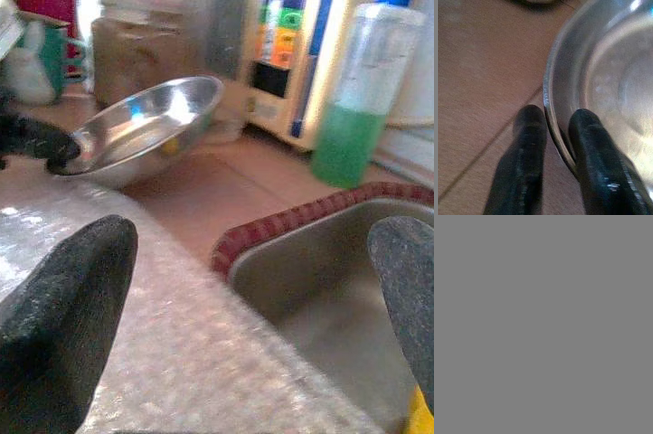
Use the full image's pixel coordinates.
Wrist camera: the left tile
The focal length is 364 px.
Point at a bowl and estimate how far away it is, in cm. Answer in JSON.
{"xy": [140, 127], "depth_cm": 35.7}
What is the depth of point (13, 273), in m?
0.18
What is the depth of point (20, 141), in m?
0.26
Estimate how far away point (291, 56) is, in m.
0.39
